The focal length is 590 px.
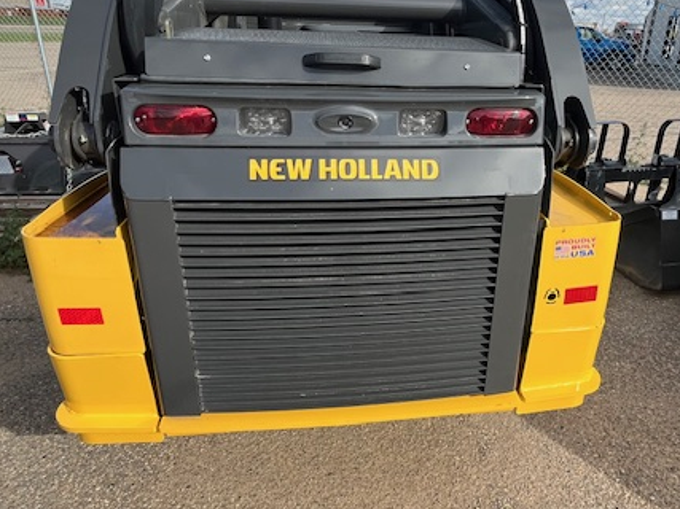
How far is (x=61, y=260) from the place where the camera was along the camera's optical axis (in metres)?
1.89

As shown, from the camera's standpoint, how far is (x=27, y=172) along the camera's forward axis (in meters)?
5.47

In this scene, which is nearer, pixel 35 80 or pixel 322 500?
pixel 322 500

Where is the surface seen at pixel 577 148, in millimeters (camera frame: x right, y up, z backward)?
(859, 383, -2047)

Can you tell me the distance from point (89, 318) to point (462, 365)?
4.10 feet

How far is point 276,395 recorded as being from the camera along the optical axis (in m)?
2.11

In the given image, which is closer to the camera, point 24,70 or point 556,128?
point 556,128

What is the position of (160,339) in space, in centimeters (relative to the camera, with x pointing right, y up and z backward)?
(-58, -27, -201)

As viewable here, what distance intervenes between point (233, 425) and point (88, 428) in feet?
1.54

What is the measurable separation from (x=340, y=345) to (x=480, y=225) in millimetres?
631

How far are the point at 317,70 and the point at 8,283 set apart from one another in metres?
3.26

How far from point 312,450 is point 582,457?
1147mm

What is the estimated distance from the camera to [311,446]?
2.60 meters

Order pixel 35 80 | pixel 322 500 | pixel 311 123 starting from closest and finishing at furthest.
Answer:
pixel 311 123 < pixel 322 500 < pixel 35 80

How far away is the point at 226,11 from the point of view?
2.60m

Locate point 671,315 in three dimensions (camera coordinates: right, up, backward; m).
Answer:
(2.11, -0.39, -3.58)

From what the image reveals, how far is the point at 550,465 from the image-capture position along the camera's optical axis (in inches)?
95.9

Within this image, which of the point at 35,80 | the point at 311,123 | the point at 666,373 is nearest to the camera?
the point at 311,123

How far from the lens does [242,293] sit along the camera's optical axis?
6.44 ft

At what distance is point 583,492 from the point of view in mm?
2290

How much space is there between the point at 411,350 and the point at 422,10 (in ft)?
5.02

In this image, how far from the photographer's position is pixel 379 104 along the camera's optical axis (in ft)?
5.98

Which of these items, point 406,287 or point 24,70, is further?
point 24,70
